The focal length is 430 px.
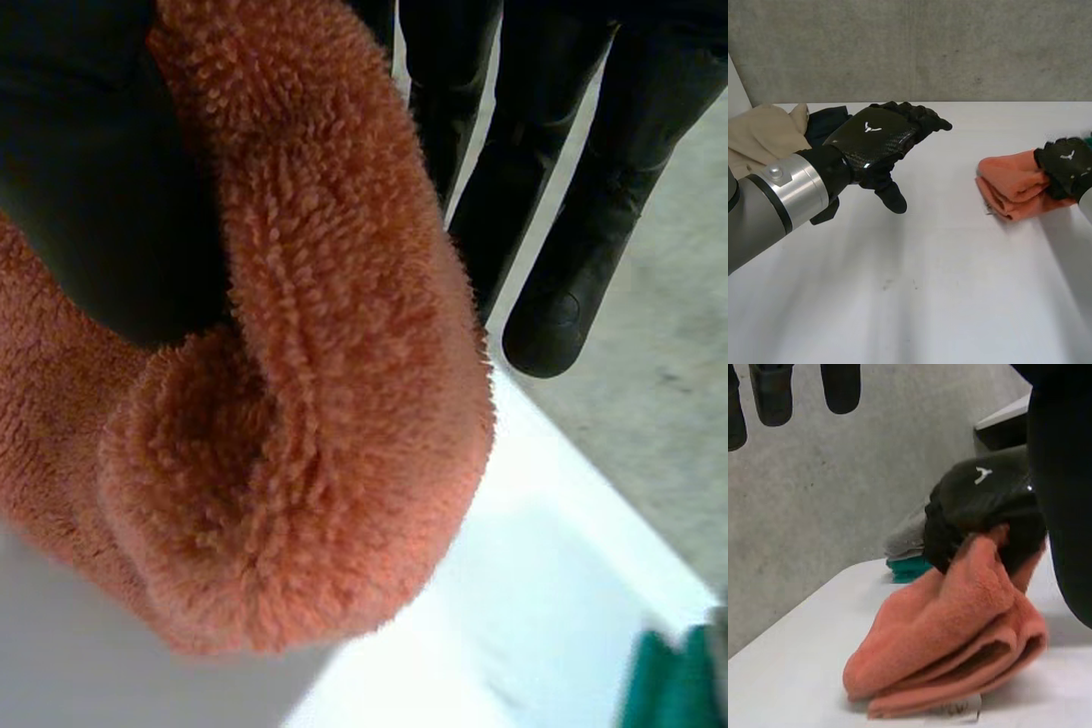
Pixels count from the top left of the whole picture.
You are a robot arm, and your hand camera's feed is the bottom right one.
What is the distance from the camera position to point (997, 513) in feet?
1.211

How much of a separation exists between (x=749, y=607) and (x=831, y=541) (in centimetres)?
27.7

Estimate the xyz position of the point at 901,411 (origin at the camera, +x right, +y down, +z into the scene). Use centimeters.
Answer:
(-3.0, -41.0, 134.1)

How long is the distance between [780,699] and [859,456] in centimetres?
75.2

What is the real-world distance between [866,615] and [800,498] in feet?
1.232

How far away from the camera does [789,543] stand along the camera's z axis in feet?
2.900

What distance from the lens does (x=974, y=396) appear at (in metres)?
1.847

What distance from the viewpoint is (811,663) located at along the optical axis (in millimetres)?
580

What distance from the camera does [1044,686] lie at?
38.5cm

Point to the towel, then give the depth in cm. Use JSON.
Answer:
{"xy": [943, 641], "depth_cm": 37.4}

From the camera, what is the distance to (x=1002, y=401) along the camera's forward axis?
211.9 cm

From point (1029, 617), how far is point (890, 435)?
0.994 m

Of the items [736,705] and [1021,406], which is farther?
[1021,406]

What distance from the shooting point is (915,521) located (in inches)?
27.56

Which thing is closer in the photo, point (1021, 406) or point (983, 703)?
point (983, 703)

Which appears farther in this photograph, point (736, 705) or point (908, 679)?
point (736, 705)

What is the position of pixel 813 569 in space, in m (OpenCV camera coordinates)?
(-0.213, 0.051, 0.930)

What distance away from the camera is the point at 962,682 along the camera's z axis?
0.380 metres
